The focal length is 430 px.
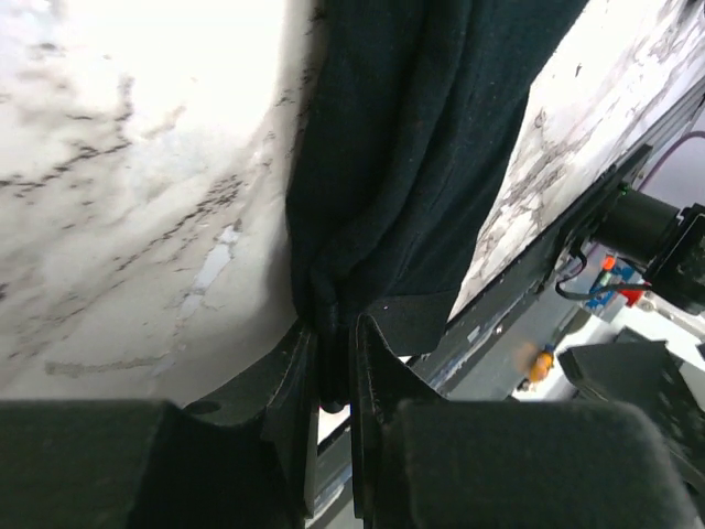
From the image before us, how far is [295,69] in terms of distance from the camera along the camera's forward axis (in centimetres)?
9.2

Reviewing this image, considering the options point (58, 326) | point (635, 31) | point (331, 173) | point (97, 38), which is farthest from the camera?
point (635, 31)

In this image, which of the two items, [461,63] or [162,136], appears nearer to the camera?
[162,136]

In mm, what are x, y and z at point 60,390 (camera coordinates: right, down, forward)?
(-64, 26, 92)

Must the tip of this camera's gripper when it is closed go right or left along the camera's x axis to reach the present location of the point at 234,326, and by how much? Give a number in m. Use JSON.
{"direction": "left", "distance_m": 0.028}

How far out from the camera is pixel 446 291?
17.5 centimetres

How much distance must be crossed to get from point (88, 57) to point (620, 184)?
1.563ft

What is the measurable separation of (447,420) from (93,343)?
0.087 meters

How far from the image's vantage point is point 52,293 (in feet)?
0.261

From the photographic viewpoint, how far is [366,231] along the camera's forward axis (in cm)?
11.8

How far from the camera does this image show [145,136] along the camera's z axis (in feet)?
0.252

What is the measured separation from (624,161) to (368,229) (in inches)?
17.05

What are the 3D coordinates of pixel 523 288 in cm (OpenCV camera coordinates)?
(15.3, 1.7, 39.4)

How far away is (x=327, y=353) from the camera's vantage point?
13.0 centimetres

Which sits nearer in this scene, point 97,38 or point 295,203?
point 97,38

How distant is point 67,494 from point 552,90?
227 mm

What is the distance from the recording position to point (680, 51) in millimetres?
351

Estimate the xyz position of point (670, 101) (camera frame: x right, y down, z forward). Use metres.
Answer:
(0.331, -0.177, 0.450)

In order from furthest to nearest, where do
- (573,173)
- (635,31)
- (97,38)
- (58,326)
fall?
(573,173)
(635,31)
(58,326)
(97,38)

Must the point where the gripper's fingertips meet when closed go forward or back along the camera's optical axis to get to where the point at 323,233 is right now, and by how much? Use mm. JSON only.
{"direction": "back", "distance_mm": 31}

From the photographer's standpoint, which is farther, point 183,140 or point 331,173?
point 331,173

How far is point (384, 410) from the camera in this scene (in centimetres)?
7.0

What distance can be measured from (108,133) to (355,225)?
0.063 m

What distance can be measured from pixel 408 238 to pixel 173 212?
64 millimetres

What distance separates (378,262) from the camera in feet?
0.412

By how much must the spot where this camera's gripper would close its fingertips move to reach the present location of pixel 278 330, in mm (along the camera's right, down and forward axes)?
(-19, 1, -8)

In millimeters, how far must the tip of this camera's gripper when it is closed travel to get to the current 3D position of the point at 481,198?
72
